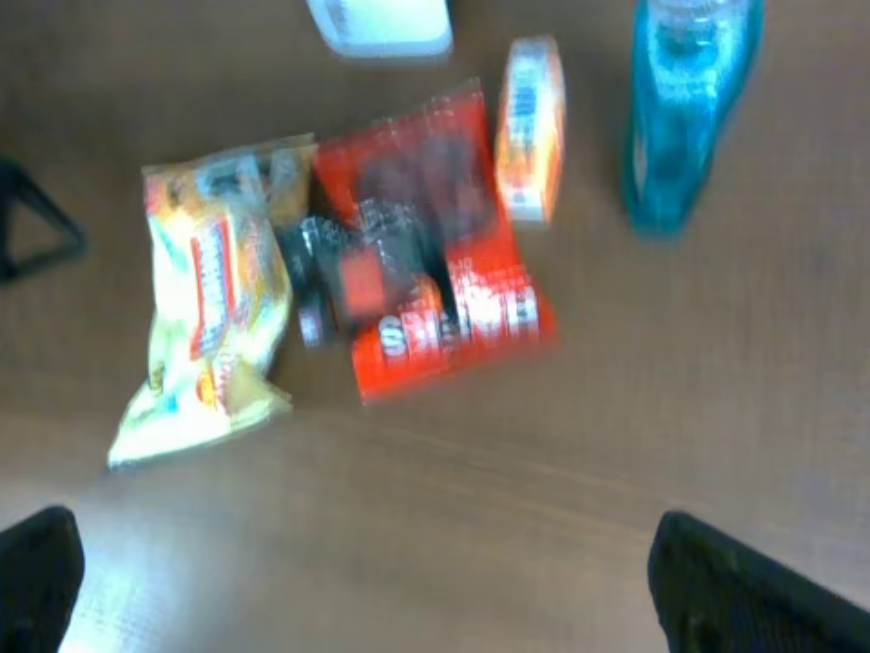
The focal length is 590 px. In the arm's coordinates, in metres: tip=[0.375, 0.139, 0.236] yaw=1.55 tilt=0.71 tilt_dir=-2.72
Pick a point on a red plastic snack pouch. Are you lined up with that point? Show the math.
Red plastic snack pouch: at (414, 162)
Spot straight below the gripper: (520, 473)
Error right in the picture ≈ -0.049 m
Error up in the picture ≈ 0.176 m
Picture right, in the arm's axes = (cos(yaw), sin(yaw)) = (cos(1.55), sin(1.55)) = (0.021, 1.000)
Picture up, in the arm's axes = (-sin(yaw), cos(yaw)) = (-1.000, 0.021)
Move = error right × picture right + error up × picture up = -0.049 × (0.021, 1.000) + 0.176 × (-1.000, 0.021) = (-0.177, -0.045) m
New position = tip + move = (0.375, 0.139) + (-0.177, -0.045) = (0.198, 0.094) m
Length of the move = √((-0.177)² + (-0.045)²) = 0.183 m
Lined up (within 0.02 m)? 0.183 ≥ 0.02, so no
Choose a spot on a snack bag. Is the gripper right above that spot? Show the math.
Snack bag: at (216, 196)
Spot straight below the gripper: (520, 473)
Error right in the picture ≈ -0.176 m
Error up in the picture ≈ 0.168 m
Picture right, in the arm's axes = (cos(yaw), sin(yaw)) = (cos(1.55), sin(1.55)) = (0.021, 1.000)
Picture up, in the arm's axes = (-sin(yaw), cos(yaw)) = (-1.000, 0.021)
Move = error right × picture right + error up × picture up = -0.176 × (0.021, 1.000) + 0.168 × (-1.000, 0.021) = (-0.172, -0.172) m
New position = tip + move = (0.375, 0.139) + (-0.172, -0.172) = (0.203, -0.033) m
Length of the move = √((-0.172)² + (-0.172)²) = 0.243 m
Lined up (within 0.02 m)? 0.243 ≥ 0.02, so no
